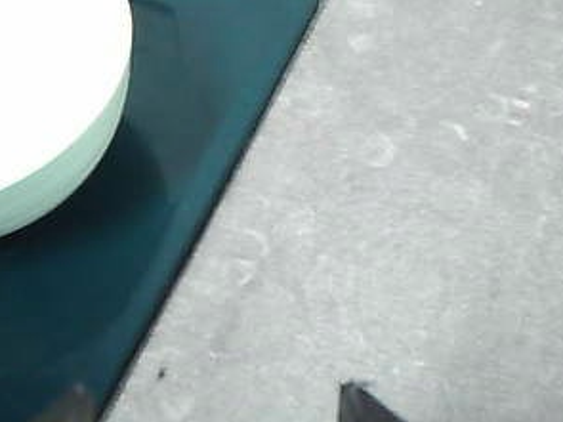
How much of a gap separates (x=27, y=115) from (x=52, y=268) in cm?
6.5

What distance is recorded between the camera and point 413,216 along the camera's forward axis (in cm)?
31.4

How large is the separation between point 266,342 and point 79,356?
6.2 centimetres

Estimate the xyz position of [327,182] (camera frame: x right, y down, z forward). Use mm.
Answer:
(17, -11, 322)

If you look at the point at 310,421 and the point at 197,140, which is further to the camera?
the point at 197,140

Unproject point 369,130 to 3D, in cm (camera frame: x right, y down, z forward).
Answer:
(3.4, -3.1, 33.5)

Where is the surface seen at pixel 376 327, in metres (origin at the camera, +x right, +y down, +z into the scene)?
(0.031, 0.039, 0.290)

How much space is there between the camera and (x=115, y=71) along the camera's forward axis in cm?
27.3

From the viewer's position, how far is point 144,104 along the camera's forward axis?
340 mm

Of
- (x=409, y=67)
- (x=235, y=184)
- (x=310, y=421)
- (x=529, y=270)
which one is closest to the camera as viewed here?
(x=310, y=421)

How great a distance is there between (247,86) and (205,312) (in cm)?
9.6

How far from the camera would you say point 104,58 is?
0.296 metres

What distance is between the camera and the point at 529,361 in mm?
283

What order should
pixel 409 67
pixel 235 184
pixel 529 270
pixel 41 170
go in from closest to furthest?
1. pixel 41 170
2. pixel 529 270
3. pixel 235 184
4. pixel 409 67

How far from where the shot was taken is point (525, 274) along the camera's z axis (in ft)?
0.985

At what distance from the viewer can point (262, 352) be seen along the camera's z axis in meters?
0.285

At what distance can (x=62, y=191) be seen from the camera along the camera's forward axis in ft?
0.897

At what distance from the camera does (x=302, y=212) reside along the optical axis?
12.38 inches

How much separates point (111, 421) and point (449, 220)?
0.136m

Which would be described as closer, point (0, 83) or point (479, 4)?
point (0, 83)

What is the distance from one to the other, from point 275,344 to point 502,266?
82 millimetres

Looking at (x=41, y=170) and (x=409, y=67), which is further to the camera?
(x=409, y=67)

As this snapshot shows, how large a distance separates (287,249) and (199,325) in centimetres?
4.2
